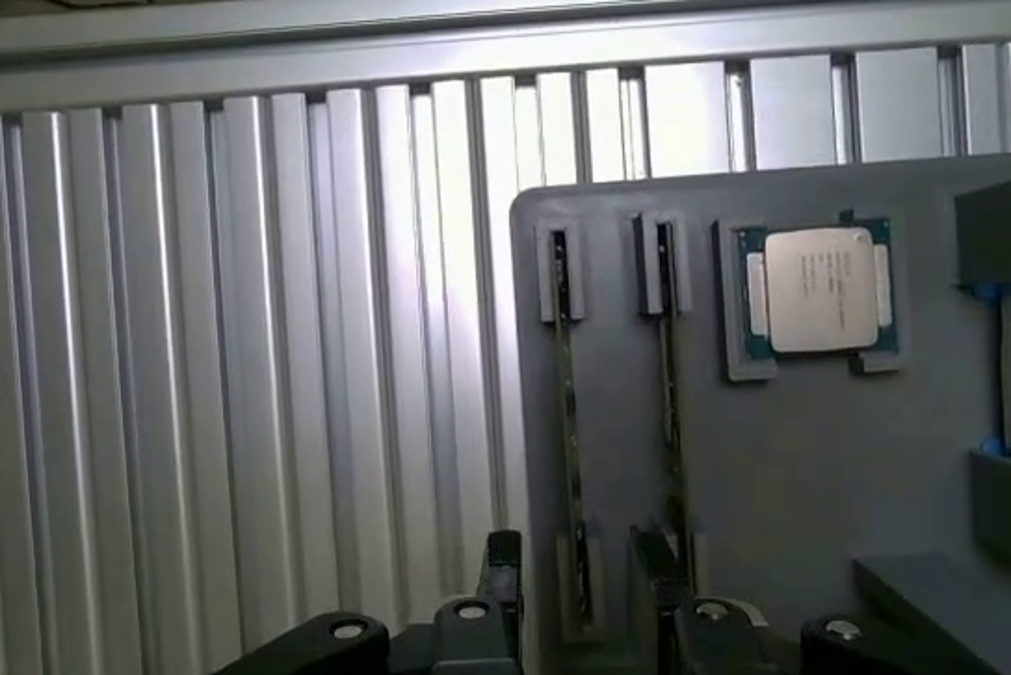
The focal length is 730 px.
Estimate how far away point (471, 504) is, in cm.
27.6
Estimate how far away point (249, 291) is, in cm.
27.9
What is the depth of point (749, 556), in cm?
26.6
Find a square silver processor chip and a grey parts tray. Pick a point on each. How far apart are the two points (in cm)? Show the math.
Square silver processor chip: pixel (824, 298), depth: about 25.2 cm
Grey parts tray: pixel (827, 462), depth: about 26.5 cm
Difference in the image plane: about 5.9 cm
Depth difference = 26.5 - 25.2 = 1.3 cm
Distance = sqrt(difference in the image plane^2 + depth difference^2) = sqrt(5.9^2 + 1.3^2) = 6.0 cm
